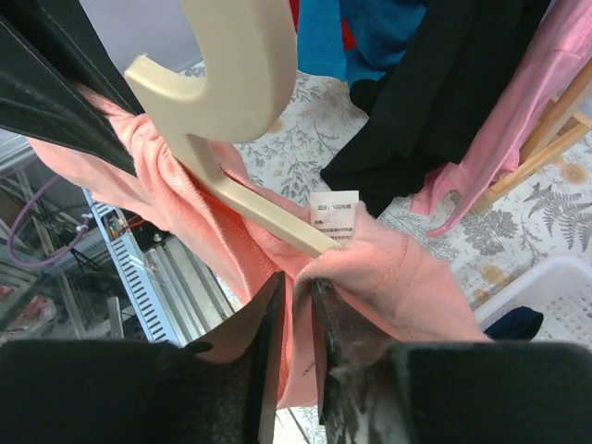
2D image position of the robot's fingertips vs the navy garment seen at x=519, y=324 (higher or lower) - higher
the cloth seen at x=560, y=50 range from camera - 0.223 m
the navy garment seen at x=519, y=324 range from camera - 0.472 m
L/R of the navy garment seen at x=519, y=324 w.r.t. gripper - right
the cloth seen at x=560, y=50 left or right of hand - right
